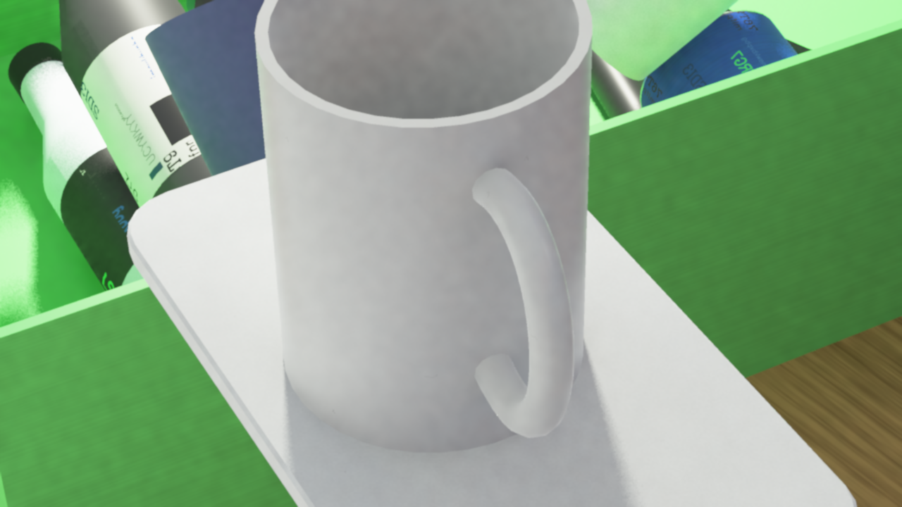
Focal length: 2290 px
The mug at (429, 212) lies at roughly 514 mm from the camera.
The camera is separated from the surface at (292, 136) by 518 mm.
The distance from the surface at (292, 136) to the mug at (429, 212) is 36 mm.
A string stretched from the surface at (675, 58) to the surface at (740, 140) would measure 126 mm.
